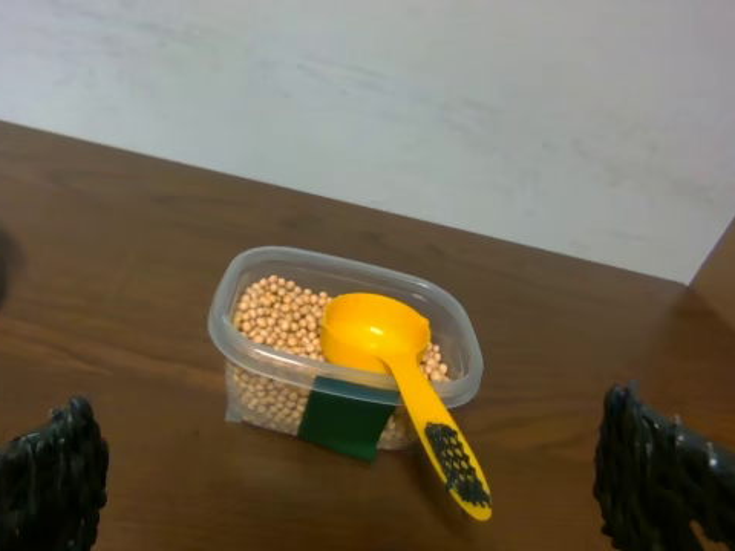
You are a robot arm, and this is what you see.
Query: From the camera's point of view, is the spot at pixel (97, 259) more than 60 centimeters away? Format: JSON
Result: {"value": false}
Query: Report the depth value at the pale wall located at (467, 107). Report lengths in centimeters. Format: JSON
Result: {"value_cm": 57.6}
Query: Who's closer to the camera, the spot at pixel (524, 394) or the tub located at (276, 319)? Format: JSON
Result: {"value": "tub located at (276, 319)"}
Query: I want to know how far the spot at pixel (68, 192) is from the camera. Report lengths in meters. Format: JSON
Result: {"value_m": 0.465}
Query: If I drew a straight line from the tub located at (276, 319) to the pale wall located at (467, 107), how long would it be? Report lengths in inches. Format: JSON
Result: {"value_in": 15.2}
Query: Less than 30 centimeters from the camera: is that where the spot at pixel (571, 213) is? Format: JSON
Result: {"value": false}
